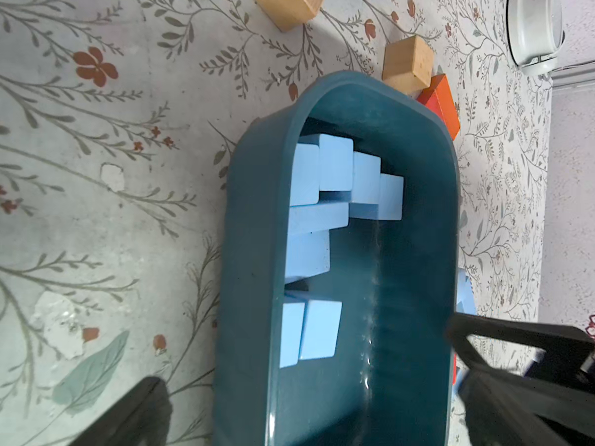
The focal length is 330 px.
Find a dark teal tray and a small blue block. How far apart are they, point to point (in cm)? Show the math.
Dark teal tray: at (329, 431), depth ≈ 22.7 cm
Small blue block: at (306, 151), depth ≈ 16.7 cm
Offset across the image ≈ 17.1 cm
Depth offset = 22.7 − 16.7 = 6.0 cm
Distance = √(offset across the image² + depth offset²) = √(17.1² + 6.0²) = 18.1 cm
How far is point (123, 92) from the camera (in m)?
0.14
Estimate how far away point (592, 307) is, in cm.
72.2
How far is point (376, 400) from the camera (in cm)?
25.2
